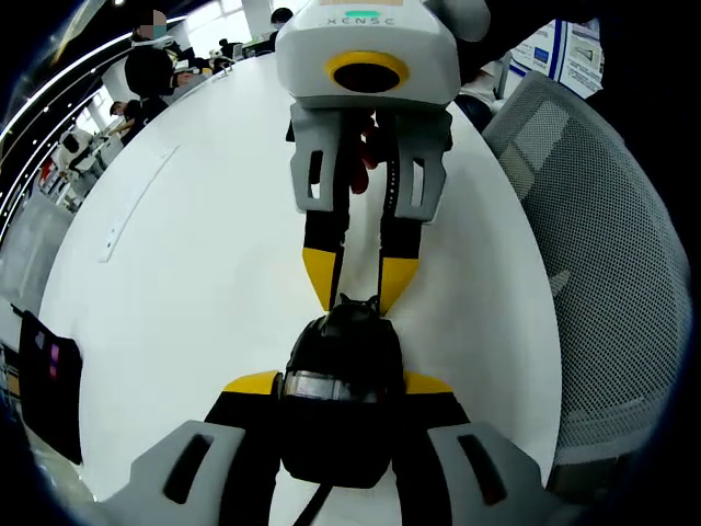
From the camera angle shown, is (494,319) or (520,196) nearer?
(494,319)

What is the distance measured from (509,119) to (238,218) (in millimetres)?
387

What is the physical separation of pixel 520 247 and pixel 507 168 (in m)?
0.148

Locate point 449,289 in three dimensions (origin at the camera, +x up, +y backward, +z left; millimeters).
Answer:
(-19, -172, -84)

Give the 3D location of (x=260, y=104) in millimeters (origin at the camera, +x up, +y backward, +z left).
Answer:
(364, -403, 189)

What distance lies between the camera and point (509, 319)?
6.03 inches

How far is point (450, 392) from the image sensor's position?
0.258ft

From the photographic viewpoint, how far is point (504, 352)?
0.142 metres

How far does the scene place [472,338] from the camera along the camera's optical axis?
152mm

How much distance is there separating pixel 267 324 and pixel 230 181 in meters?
0.203

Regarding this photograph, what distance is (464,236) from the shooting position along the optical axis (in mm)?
193

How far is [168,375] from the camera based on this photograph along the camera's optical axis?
0.151 meters

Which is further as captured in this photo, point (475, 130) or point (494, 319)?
point (475, 130)

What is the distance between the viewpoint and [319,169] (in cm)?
12.8

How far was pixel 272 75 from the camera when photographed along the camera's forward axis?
565 mm

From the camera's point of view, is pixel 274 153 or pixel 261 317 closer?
pixel 261 317

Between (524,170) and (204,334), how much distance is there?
0.411 meters

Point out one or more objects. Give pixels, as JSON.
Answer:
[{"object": "grey mesh chair", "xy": [613, 252]}]
